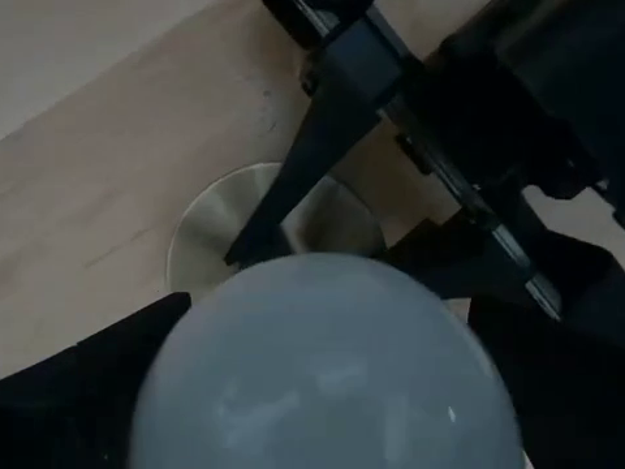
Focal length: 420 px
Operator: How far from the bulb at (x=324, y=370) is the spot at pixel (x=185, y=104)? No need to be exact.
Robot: 16 cm.
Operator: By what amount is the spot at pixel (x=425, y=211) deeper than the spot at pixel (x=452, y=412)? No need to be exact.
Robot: 15 cm.
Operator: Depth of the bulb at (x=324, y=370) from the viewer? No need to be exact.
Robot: 7 cm.
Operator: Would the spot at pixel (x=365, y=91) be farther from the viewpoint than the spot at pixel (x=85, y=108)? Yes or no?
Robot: No.
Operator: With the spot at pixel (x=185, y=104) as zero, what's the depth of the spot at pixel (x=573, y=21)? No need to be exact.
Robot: -11 cm.
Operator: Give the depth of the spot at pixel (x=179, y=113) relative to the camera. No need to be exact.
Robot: 19 cm.
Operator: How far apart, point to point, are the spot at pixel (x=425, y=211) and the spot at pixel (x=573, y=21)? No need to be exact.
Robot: 13 cm.
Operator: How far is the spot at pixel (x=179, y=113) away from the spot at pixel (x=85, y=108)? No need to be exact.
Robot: 4 cm.
